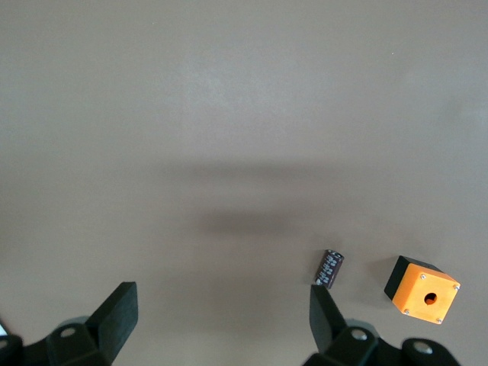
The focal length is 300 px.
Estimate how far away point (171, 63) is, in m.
0.454
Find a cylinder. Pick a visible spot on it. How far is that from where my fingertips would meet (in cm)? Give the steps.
Where the fingertips would meet: at (226, 291), depth ≈ 16.4 cm
Cylinder: at (329, 268), depth ≈ 49.9 cm
Ahead = object depth - fingertip depth = 49.9 - 16.4 = 33.5 cm
Right of the fingertips ≈ 15.3 cm
Down from the fingertips ≈ 8.4 cm
Distance = √(ahead² + right² + down²) = √(33.5² + 15.3² + 8.4²) = 37.8 cm
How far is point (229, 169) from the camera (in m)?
0.487
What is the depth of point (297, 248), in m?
0.516
